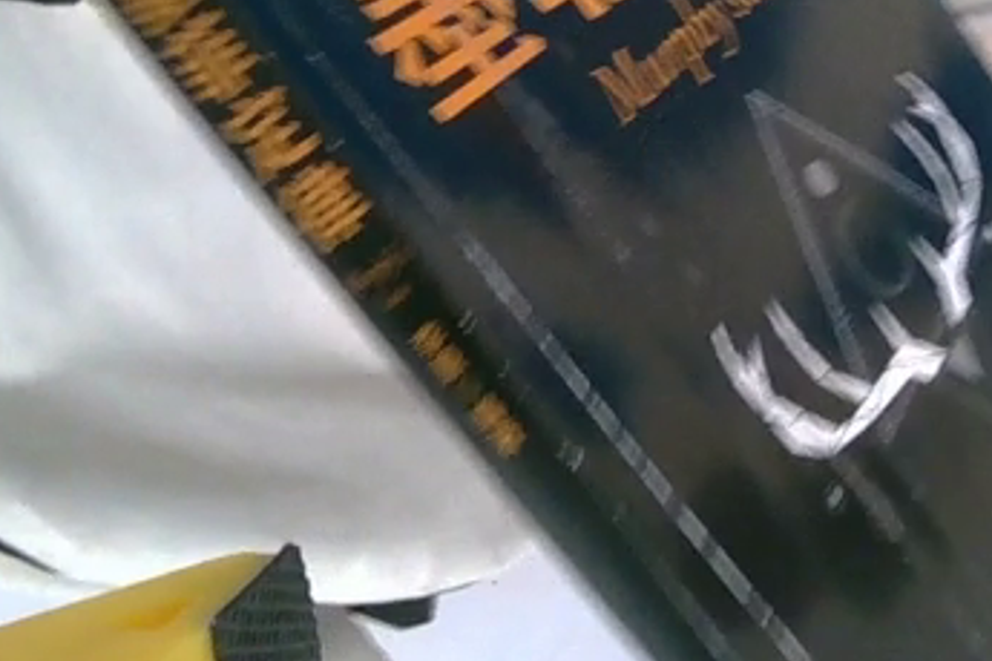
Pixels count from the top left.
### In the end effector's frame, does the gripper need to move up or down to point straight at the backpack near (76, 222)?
Down.

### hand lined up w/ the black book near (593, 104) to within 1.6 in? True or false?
True.

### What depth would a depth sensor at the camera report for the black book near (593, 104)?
5.7 in.

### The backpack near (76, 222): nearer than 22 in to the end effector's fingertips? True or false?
True.

